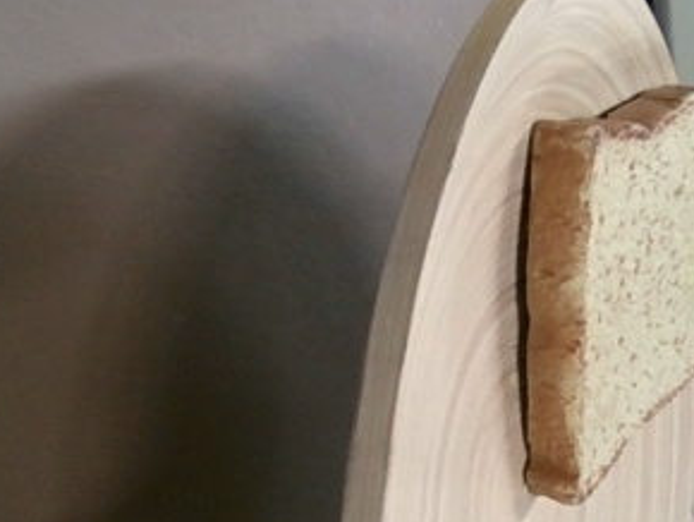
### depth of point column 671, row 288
26.0 centimeters

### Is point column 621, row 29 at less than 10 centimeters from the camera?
No

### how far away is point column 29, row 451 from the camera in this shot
19.7 centimeters

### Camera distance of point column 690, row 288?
27.2 centimeters

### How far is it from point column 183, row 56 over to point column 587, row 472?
15.3 centimeters

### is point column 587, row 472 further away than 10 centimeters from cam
Yes

